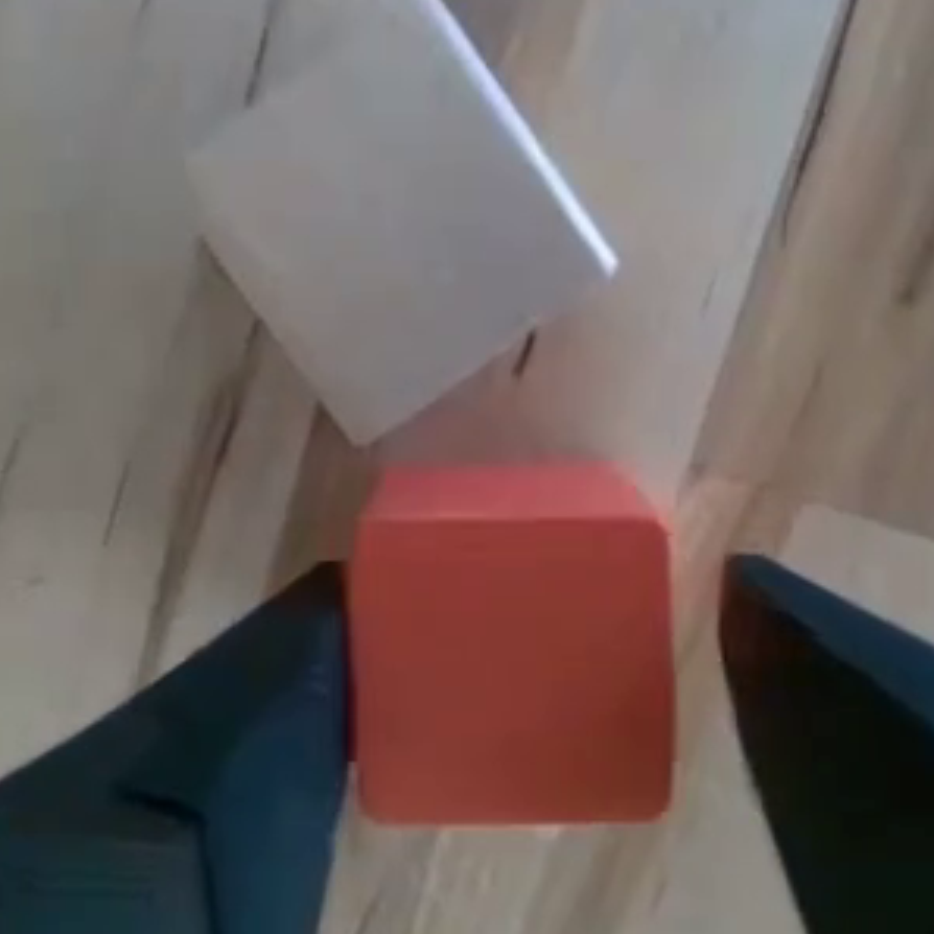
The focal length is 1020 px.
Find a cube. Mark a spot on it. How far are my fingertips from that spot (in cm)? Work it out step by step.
Where the fingertips would meet: at (554, 597), depth: about 10.9 cm
Cube: at (509, 593), depth: about 9.3 cm
Forward = object depth - fingertip depth = 9.3 - 10.9 = -1.6 cm
Right of the fingertips: about -0.6 cm
Down from the fingertips: about -0.3 cm
Straight-line distance = sqrt(forward^2 + right^2 + down^2) = sqrt((-1.6)^2 + (-0.6)^2 + (-0.3)^2) = 1.7 cm
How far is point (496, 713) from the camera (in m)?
0.094
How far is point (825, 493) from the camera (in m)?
0.122
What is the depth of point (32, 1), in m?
0.116
